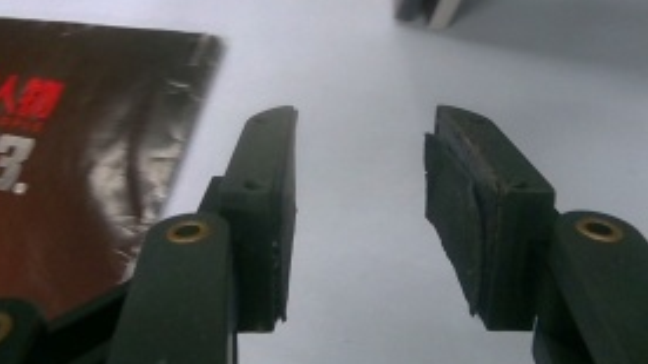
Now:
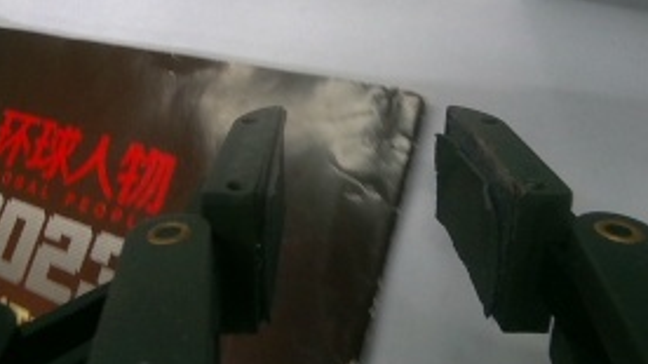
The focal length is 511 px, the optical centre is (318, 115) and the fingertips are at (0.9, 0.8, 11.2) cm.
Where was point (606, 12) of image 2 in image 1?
[450, 43]
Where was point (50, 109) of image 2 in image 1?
out of view
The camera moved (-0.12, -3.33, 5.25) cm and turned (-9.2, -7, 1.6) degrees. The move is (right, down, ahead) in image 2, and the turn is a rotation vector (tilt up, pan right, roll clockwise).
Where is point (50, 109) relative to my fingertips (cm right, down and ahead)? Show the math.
Same point in image 1: out of view, so can't triangulate
Depth ≈ 17.2 cm
Right of the camera = (x − centre x) × depth ÷ focal length = (50 − 318) × 17.2 ÷ 511 = -9.0 cm
Down from the camera = (y − centre y) × depth ÷ focal length = (109 − 115) × 17.2 ÷ 511 = -0.2 cm
Offset = (right, down, depth) − fingertips = (-9.0, -0.2, 17.2) − (0.9, 0.8, 11.2) = (-9.9, -1.0, 6.0) cm
Would the fingertips close on that exact spot? no
